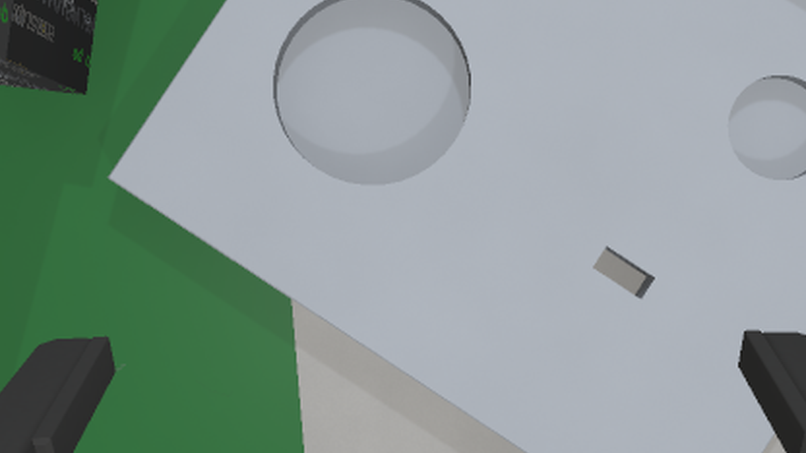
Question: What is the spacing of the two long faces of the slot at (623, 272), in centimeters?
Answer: 0.7 centimetres

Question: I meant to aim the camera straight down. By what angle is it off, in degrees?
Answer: 1 deg

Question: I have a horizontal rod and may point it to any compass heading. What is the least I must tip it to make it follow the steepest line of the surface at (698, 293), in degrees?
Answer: 0 deg

